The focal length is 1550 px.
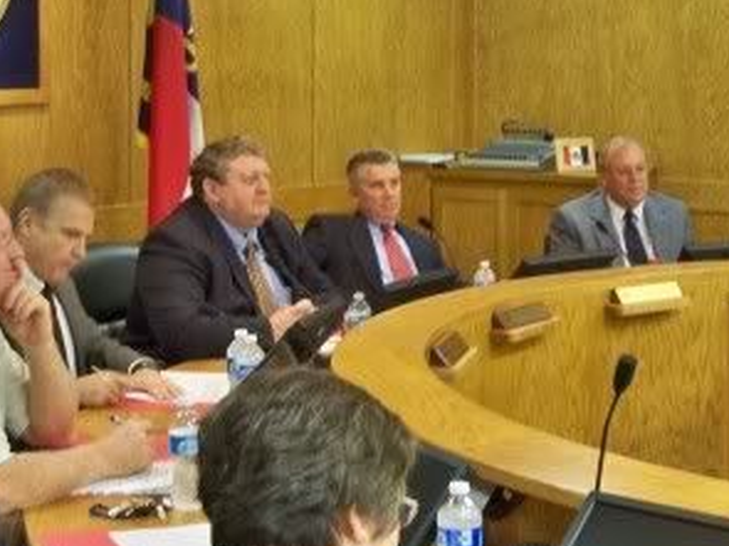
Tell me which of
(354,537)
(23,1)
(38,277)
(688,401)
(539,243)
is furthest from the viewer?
(539,243)

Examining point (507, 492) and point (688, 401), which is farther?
point (688, 401)

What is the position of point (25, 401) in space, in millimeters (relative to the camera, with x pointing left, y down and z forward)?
(670, 255, 3196)

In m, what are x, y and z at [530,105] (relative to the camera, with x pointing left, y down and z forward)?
(-0.84, -0.86, 7.87)

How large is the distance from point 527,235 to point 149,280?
10.2ft

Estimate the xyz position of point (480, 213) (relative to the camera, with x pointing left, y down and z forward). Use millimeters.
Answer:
(-539, -275, 7204)

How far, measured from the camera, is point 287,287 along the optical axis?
482 centimetres

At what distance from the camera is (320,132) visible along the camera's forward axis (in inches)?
279

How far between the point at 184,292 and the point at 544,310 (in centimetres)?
99

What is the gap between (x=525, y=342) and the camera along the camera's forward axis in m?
3.95

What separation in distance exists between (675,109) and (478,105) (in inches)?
43.7

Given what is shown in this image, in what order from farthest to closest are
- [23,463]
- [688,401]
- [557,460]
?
1. [688,401]
2. [23,463]
3. [557,460]

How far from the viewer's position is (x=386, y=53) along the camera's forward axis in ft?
24.5

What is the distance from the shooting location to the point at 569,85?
7735 millimetres

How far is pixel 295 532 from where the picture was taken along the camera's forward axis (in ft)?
5.00

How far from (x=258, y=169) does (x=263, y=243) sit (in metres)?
0.42

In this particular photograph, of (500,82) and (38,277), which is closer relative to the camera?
(38,277)

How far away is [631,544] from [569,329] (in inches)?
83.4

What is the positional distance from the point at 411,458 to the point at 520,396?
7.71 feet

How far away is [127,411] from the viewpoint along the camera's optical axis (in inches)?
138

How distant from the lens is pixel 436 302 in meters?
3.87

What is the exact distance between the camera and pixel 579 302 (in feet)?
13.6

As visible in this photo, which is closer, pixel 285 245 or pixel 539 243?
pixel 285 245
